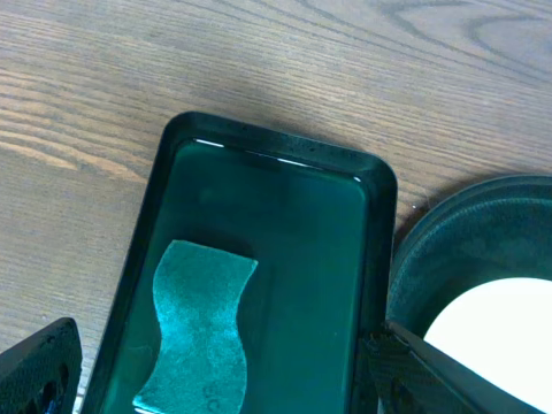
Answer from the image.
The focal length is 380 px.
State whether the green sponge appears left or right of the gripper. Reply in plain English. To bring the tool in line with the green sponge, nudge it left.
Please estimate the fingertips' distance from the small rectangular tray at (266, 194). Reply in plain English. The separation between the fingertips and the small rectangular tray measures 23.2 cm.
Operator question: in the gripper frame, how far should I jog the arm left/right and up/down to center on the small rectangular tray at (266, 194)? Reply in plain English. Aligning the claw with the small rectangular tray at (266, 194) in the tool frame takes 3.3 cm right and 5.9 cm down.
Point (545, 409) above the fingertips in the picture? No.
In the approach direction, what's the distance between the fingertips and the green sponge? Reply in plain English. Measured along the approach axis, the fingertips are short of the green sponge by 10.0 cm.
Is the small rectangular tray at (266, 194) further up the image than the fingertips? Yes.
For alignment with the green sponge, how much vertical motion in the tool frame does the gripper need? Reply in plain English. Measured in the wrist cam image, the green sponge's vertical distance from the end effector's aim line is 14.0 cm down.
